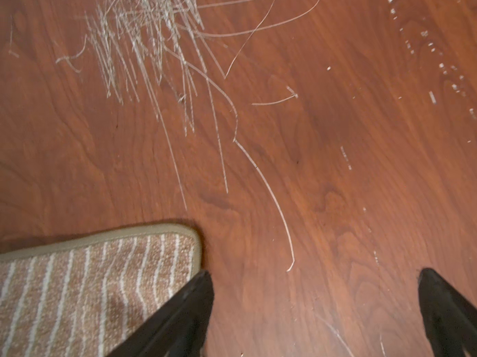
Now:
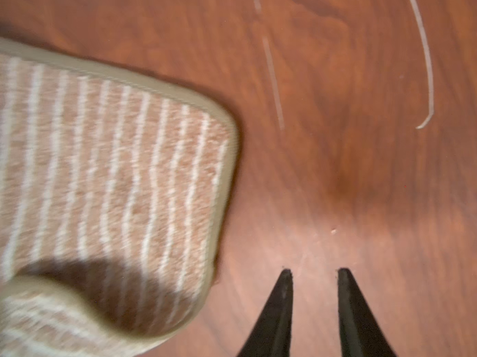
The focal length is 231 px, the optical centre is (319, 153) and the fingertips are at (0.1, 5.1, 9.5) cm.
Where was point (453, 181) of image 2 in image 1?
[314, 303]
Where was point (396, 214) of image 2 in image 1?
[282, 334]
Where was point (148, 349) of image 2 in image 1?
out of view
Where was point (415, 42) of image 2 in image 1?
[278, 219]
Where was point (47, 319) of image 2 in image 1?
out of view
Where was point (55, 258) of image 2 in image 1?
out of view
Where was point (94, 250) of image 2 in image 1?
out of view
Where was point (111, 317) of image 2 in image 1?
out of view
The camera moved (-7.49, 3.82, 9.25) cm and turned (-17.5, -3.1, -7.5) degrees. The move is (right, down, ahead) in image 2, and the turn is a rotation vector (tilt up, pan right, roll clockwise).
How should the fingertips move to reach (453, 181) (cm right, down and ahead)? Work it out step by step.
Match in image 1: (314, 303)
Lens distortion: small
Without the rotation = (314, 303) rotated by (17.5, 3.1, 7.5) degrees = (314, 216)
Parallax in x = 314 − 453 = -139 px
Pixels from centre = 314 − 319 = -5 px
Depth = (focal length × move right − pixels from centre × move ahead) ÷ parallax = (231 × (-7.49) − (-5) × 9.25) ÷ (-139) = (-1730.19 − (-46.25)) ÷ (-139) = -1683.94 ÷ (-139) = 12.1 cm
Right of the camera ≈ 7.0 cm
Down from the camera ≈ 1.3 cm
From the fingertips = (right, down, depth) − fingertips = (7.0, 1.3, 12.1) − (0.1, 5.1, 9.5) = (6.9, -3.8, 2.6) cm
If I closed now, would that point be between the fingertips? no
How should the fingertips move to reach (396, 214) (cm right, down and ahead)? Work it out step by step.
Match in image 1: (282, 334)
Lens distortion: small
Without the rotation = (282, 334) rotated by (17.5, 3.1, 7.5) degrees = (284, 235)
Parallax in x = 284 − 396 = -112 px
Pixels from centre = 284 − 319 = -35 px
Depth = (focal length × move right − pixels from centre × move ahead) ÷ parallax = (231 × (-7.49) − (-35) × 9.25) ÷ (-112) = (-1730.19 − (-323.75)) ÷ (-112) = -1406.44 ÷ (-112) = 12.6 cm
Right of the camera ≈ 4.2 cm
Down from the camera ≈ 3.1 cm
From the fingertips = (right, down, depth) − fingertips = (4.2, 3.1, 12.6) − (0.1, 5.1, 9.5) = (4.1, -2.0, 3.1) cm
If I closed now, would that point be between the fingertips? no
